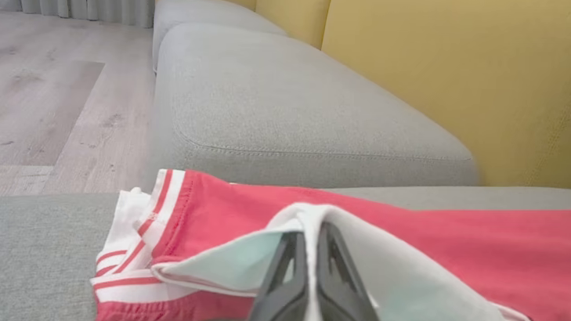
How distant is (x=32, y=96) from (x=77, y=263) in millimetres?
1549

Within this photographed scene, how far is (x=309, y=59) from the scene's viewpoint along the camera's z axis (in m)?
1.085

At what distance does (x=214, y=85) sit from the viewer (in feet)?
2.316

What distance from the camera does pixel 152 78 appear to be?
1.959 m

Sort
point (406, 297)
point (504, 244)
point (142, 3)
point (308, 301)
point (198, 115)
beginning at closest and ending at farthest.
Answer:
1. point (308, 301)
2. point (406, 297)
3. point (504, 244)
4. point (198, 115)
5. point (142, 3)

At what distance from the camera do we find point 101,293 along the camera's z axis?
180 mm

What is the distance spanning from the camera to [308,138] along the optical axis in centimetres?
58.5

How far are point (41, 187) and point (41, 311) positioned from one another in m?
0.896

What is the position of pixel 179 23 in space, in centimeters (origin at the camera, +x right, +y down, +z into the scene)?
(-39.7, -51.7, 153.6)

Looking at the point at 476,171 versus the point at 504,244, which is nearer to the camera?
the point at 504,244

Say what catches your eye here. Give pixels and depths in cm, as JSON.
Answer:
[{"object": "garment", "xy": [513, 266], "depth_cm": 22.7}]

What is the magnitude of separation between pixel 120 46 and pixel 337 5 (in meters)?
1.600

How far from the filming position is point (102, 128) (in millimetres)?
1340

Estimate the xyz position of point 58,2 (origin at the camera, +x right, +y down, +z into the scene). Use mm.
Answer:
(-1701, -1180, 3074)

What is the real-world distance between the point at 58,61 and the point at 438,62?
1847mm

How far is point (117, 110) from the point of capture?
1.509 metres

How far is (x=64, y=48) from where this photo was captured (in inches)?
88.00

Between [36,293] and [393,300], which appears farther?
[36,293]
